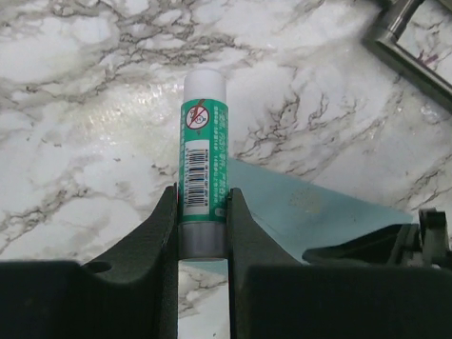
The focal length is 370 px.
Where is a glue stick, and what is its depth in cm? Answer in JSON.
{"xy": [205, 140], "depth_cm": 13.8}
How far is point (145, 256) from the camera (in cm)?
8.2
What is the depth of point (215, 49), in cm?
33.5
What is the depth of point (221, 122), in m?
0.144
